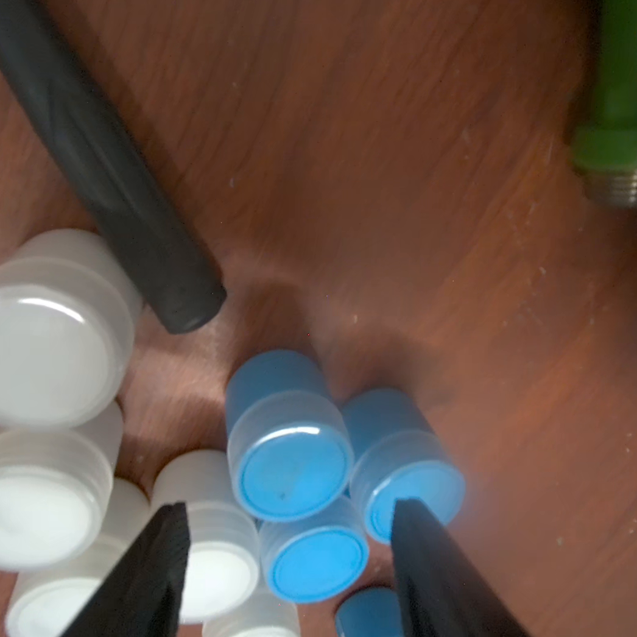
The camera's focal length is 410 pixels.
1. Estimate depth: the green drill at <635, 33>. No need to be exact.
Approximately 10 centimeters
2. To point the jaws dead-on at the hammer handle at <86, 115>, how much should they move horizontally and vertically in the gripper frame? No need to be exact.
Left 5 centimeters, then up 8 centimeters
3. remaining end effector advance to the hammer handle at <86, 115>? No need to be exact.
Approximately 3 centimeters
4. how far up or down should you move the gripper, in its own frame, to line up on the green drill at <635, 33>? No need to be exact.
Up 9 centimeters
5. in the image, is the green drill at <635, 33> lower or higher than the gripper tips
Higher
